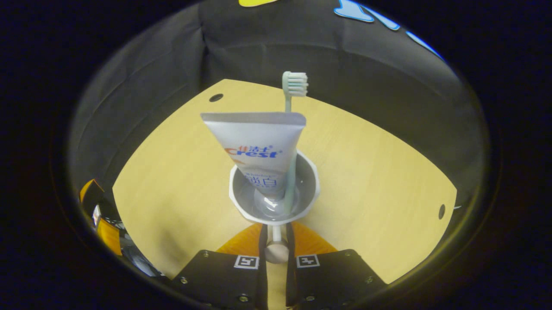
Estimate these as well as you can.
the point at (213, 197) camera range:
201 mm.
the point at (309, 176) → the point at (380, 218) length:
180 mm.
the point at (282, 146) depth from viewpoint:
65 mm.
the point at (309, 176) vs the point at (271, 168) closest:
The point at (271, 168).
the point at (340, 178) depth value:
213 mm.
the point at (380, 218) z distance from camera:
162 mm.
